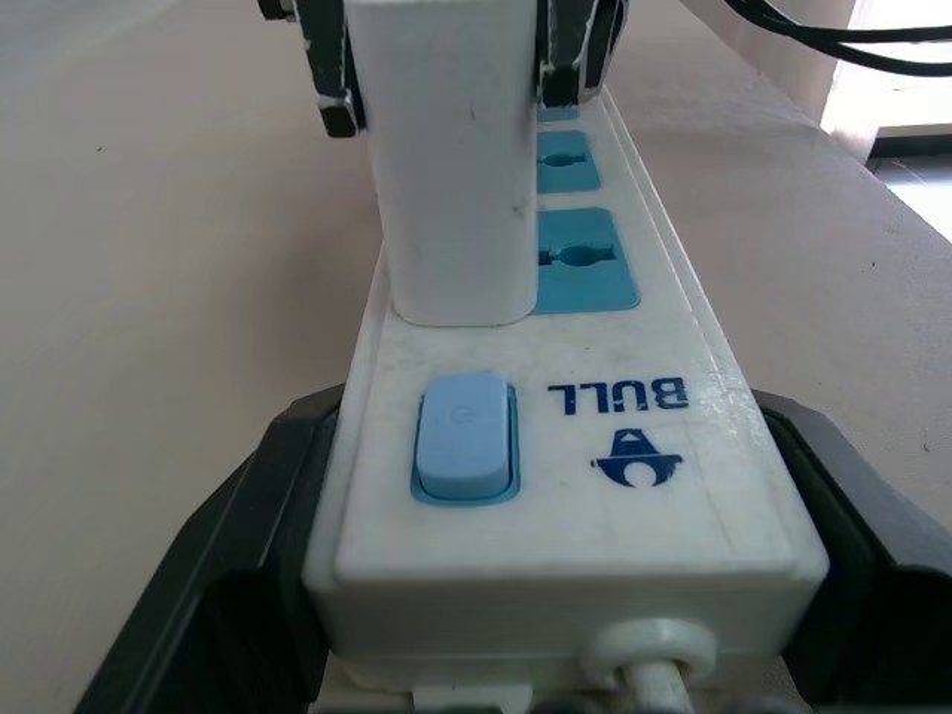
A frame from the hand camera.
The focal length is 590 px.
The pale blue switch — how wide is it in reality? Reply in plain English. The pale blue switch: about 1.2cm.
